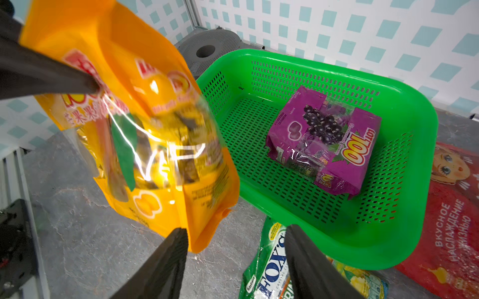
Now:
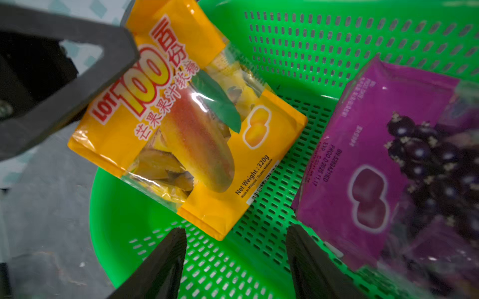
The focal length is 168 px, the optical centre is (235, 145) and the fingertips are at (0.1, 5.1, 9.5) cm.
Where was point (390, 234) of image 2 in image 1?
[300, 141]
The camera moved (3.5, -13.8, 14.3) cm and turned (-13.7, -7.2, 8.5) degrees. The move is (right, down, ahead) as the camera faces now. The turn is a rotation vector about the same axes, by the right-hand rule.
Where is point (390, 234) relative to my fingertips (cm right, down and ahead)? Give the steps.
Same point in image 1: (300, 141)
Lens distortion: small
Corrected for the turn = (300, 141) rotated by (13.7, 7.2, -8.5) degrees = (325, 86)
Shift in y = 86 - 234 = -148 px
Pixels from centre = 86 - 145 = -59 px
Depth = (focal length · move down - pixels from centre · move ahead) / shift = (168 · (-13.8) - (-59) · 14.3) / (-148) = (-2318.4 - (-843.7)) / (-148) = -1474.7 / (-148) = 10.0 cm
Right of the camera ≈ 9.2 cm
Down from the camera ≈ 5.0 cm
From the fingertips = (right, down, depth) - fingertips = (9.2, 5.0, 10.0) - (0.1, 5.1, 9.5) = (9.1, -0.1, 0.5) cm
Would the fingertips close on that exact spot? no
